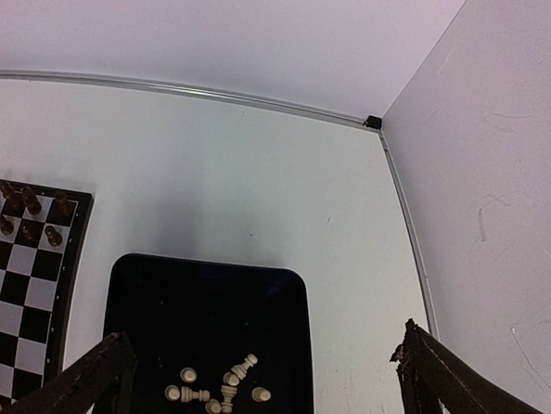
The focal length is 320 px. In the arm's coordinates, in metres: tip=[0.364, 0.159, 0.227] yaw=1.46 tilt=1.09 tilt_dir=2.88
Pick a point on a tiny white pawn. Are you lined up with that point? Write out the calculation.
Tiny white pawn: pixel (261, 394)
Going straight down, the gripper lands at: (203, 375)
Offset right in the image ≈ 0.053 m
Offset up in the image ≈ -0.018 m
Image right, in the arm's axes = (cos(yaw), sin(yaw)) = (cos(1.46), sin(1.46)) = (0.111, 0.994)
Image up, in the arm's axes = (-sin(yaw), cos(yaw)) = (-0.994, 0.111)
Move = offset right × image right + offset up × image up = 0.053 × (0.111, 0.994) + (-0.018) × (-0.994, 0.111) = (0.024, 0.051) m
Target = tip + move = (0.364, 0.159) + (0.024, 0.051) = (0.388, 0.210) m
Distance to move = √(0.024² + 0.051²) = 0.056 m
Lined up (within 0.02 m)? 0.056 ≥ 0.02, so no
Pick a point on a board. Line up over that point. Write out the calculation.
Board: pixel (24, 275)
Going straight down, the gripper lands at: (203, 375)
Offset right in the image ≈ -0.197 m
Offset up in the image ≈ 0.070 m
Image right, in the arm's axes = (cos(yaw), sin(yaw)) = (cos(1.46), sin(1.46)) = (0.111, 0.994)
Image up, in the arm's axes = (-sin(yaw), cos(yaw)) = (-0.994, 0.111)
Move = offset right × image right + offset up × image up = -0.197 × (0.111, 0.994) + 0.070 × (-0.994, 0.111) = (-0.091, -0.188) m
Target = tip + move = (0.364, 0.159) + (-0.091, -0.188) = (0.273, -0.029) m
Distance to move = √((-0.091)² + (-0.188)²) = 0.209 m
Lined up to begin with (within 0.02 m)? 0.209 ≥ 0.02, so no
